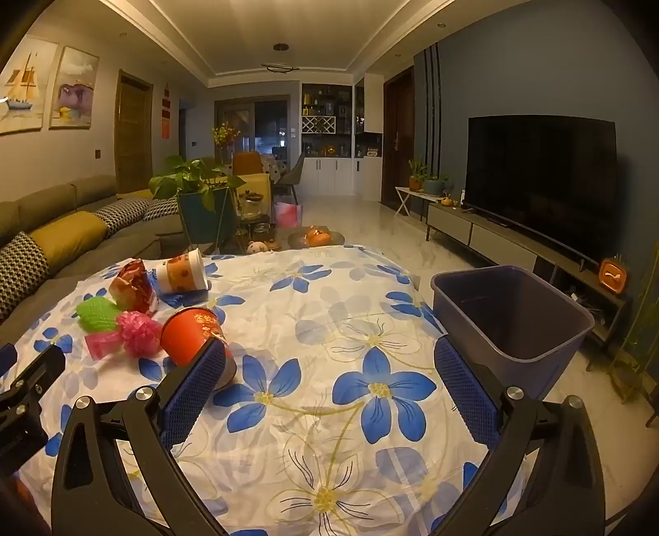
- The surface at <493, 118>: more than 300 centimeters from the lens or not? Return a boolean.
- False
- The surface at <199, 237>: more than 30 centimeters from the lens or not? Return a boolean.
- True
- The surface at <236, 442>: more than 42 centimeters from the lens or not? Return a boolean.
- False
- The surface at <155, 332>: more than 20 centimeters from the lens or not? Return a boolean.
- True
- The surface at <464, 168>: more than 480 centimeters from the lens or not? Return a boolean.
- False
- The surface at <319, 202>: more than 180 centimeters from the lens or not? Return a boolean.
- True
